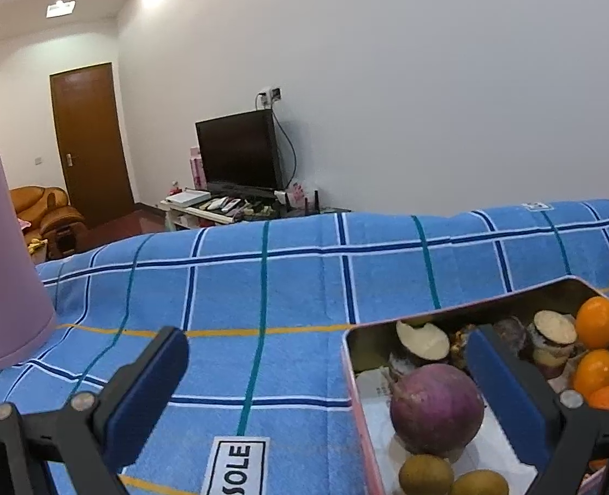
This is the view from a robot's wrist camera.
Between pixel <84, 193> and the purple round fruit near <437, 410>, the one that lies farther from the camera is pixel <84, 193>.
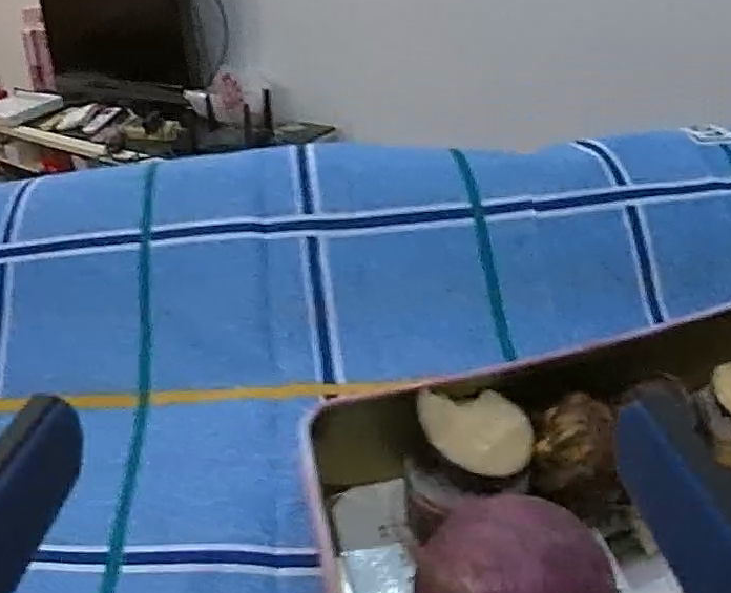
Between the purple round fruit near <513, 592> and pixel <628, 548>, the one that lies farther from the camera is pixel <628, 548>.
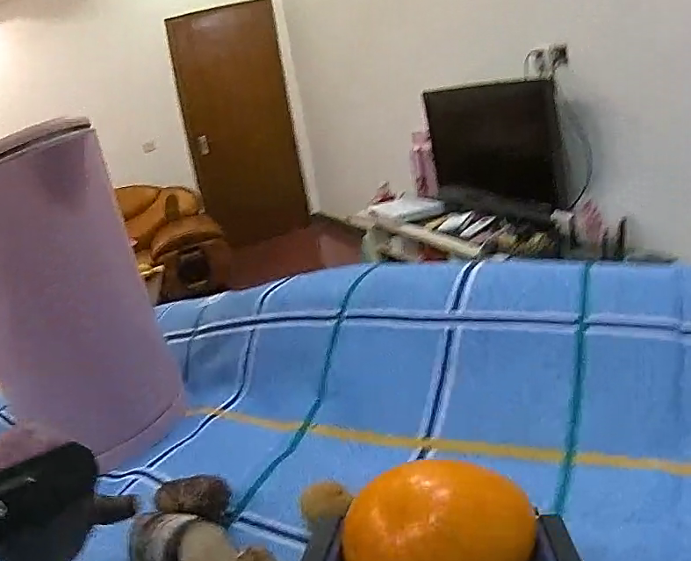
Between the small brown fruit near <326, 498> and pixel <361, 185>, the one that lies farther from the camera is pixel <361, 185>.
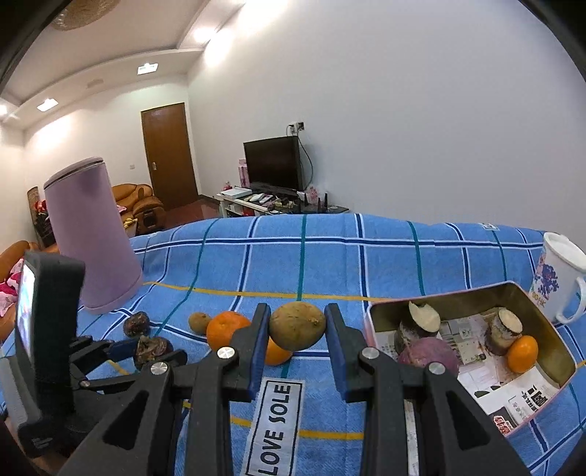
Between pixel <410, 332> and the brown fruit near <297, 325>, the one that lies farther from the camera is pixel <410, 332>.
